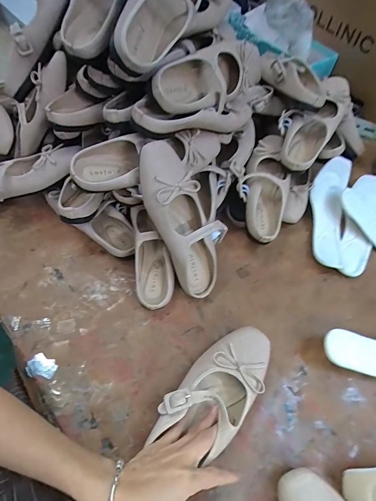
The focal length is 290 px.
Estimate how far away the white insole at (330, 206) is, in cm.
55.5
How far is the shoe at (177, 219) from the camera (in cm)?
44.2
